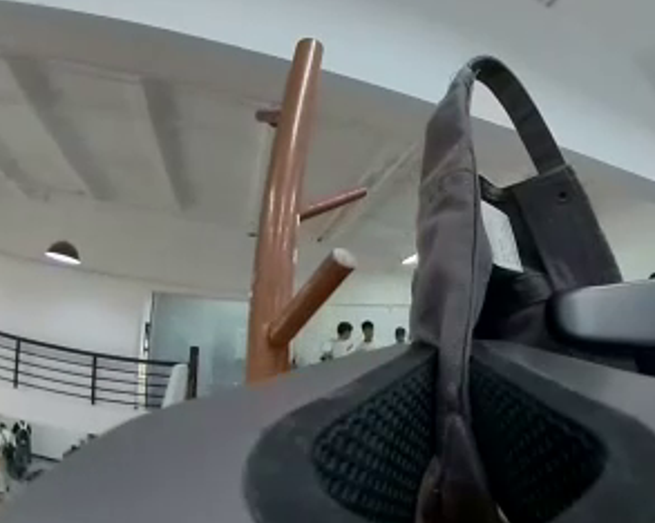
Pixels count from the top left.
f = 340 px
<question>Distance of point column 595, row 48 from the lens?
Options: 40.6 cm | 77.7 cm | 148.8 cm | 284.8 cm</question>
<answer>148.8 cm</answer>
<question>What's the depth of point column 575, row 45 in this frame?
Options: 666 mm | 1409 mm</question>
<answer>1409 mm</answer>
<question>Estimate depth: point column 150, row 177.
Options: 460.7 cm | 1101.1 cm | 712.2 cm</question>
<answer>460.7 cm</answer>
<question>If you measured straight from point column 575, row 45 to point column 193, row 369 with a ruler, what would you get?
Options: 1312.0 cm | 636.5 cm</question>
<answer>636.5 cm</answer>
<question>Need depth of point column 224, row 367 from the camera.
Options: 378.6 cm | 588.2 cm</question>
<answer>588.2 cm</answer>
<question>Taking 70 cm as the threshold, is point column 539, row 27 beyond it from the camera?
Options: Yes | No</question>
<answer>Yes</answer>
